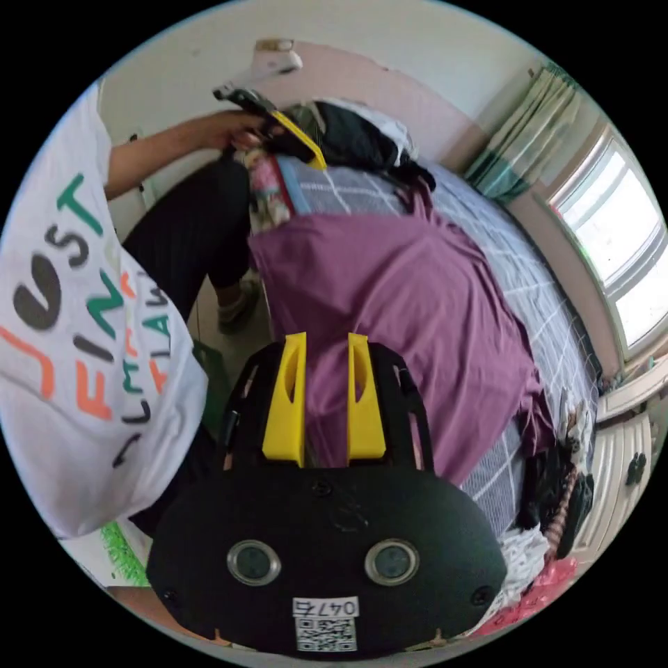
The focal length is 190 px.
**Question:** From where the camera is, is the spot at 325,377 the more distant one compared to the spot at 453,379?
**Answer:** Nope.

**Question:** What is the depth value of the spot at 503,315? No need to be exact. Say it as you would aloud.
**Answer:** Four hundred forty-one millimetres.

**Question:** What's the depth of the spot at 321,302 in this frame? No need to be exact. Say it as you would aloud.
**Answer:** Two hundred eighty-five millimetres.

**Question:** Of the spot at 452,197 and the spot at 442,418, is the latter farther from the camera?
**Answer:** Nope.

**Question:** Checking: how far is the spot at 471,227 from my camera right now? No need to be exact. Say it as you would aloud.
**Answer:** Six hundred eight millimetres.

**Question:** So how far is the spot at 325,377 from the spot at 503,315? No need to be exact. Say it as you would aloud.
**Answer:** Five hundred fifty millimetres.

